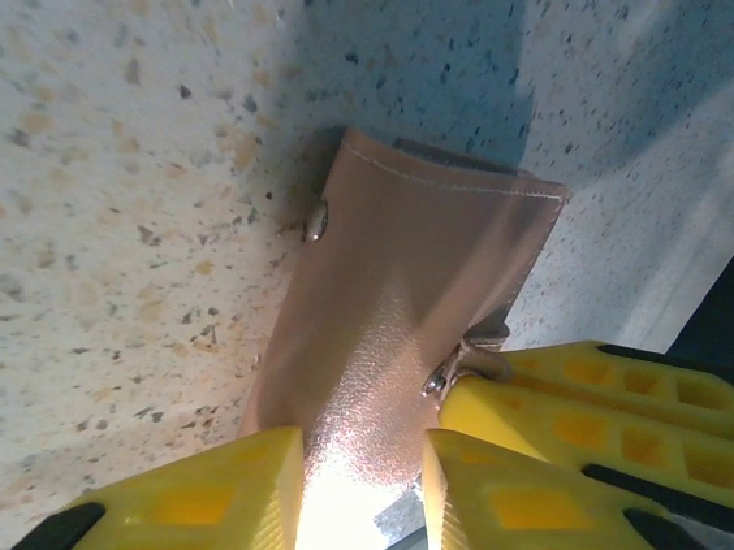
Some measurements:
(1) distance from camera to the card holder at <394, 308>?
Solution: Close to 9.3 cm.
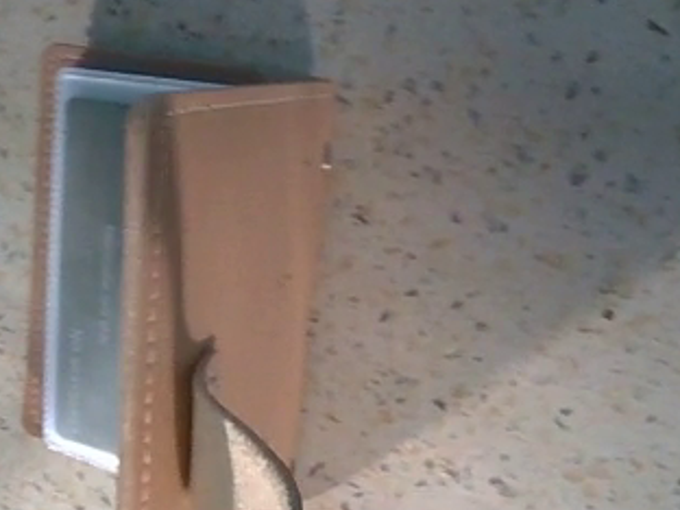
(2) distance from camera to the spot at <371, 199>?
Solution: Close to 18.5 cm.
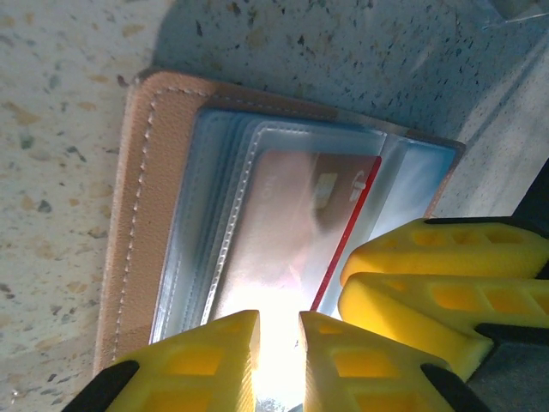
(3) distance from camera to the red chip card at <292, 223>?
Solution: Close to 8.9 cm.
